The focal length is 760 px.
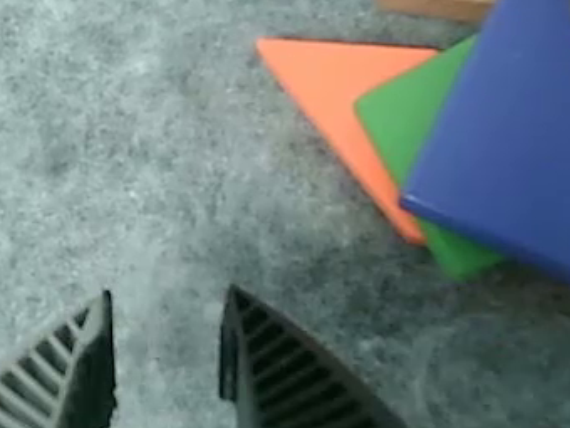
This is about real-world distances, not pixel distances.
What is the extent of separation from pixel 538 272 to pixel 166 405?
0.246ft

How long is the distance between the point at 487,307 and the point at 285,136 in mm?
50

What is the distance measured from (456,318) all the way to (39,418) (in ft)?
0.27

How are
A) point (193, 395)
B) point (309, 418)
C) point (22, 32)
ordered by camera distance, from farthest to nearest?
point (22, 32) → point (193, 395) → point (309, 418)

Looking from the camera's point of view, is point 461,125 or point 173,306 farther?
point 173,306

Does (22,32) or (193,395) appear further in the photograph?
(22,32)

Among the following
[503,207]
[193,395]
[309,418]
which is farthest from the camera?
[193,395]

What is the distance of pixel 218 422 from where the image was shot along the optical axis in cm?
14.9

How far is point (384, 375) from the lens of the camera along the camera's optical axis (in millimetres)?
145

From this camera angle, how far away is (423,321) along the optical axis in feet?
0.48

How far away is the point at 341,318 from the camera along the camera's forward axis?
14.8 cm

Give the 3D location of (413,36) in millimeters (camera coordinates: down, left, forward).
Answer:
(-35, -25, 154)

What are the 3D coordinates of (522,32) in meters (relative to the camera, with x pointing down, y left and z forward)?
(-0.028, -0.036, 0.124)

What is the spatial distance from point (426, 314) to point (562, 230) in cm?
3.5

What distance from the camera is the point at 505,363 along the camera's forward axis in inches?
5.59

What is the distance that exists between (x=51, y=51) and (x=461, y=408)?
11.5cm

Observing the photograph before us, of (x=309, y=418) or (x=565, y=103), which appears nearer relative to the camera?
(x=309, y=418)

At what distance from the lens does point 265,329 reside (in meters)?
0.11

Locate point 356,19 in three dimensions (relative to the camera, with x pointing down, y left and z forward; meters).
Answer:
(-0.039, -0.014, 0.157)

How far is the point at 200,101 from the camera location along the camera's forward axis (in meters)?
0.16

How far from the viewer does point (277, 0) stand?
0.527 feet

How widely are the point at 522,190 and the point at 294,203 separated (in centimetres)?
4.7

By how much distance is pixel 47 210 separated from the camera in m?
0.16
